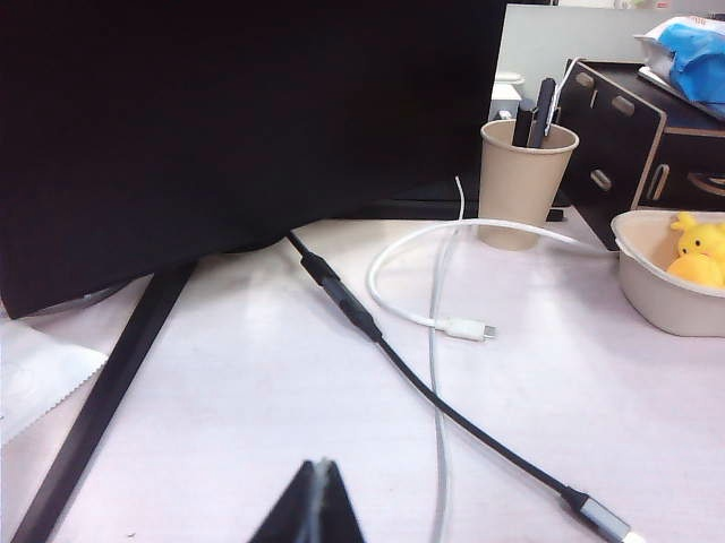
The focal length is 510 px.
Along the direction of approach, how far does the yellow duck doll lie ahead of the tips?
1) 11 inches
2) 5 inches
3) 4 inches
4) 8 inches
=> 1) 11 inches
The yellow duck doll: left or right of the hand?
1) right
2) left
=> 1) right
